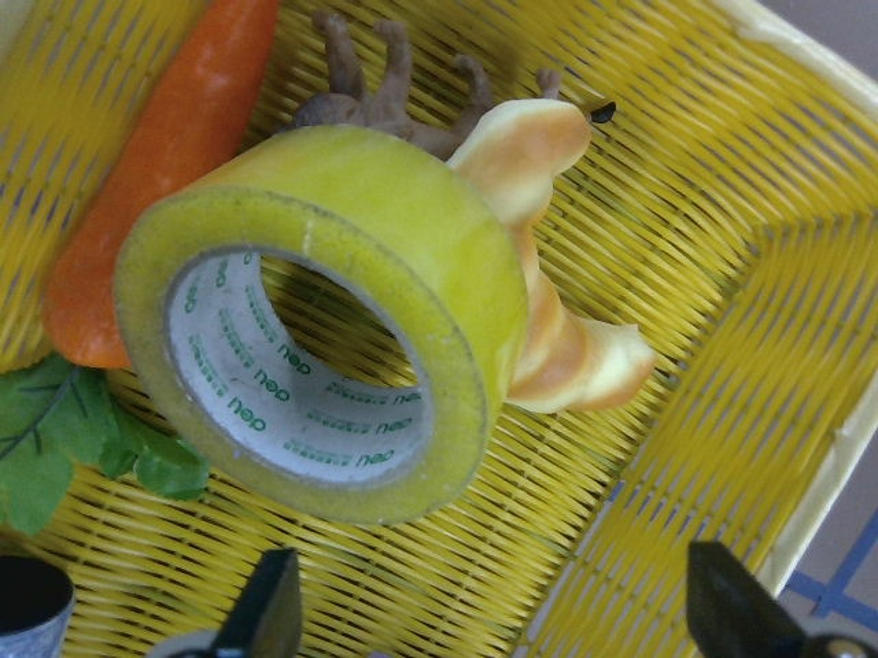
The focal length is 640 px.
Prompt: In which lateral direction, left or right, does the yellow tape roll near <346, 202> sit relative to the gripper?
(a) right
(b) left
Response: (b) left

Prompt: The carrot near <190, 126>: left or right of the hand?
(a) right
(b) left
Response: (b) left

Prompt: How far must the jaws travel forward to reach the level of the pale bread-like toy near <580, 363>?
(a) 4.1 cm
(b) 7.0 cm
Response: (b) 7.0 cm

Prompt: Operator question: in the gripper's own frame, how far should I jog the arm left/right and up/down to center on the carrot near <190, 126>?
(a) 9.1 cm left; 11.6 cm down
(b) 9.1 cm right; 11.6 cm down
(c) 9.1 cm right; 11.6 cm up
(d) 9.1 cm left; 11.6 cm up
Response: (d) 9.1 cm left; 11.6 cm up

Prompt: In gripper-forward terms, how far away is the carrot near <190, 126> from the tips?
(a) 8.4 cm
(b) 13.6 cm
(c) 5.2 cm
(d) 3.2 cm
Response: (c) 5.2 cm

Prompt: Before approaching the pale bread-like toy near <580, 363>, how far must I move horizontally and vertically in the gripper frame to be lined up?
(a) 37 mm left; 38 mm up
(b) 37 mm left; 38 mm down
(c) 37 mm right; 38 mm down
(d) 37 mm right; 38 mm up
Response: (d) 37 mm right; 38 mm up

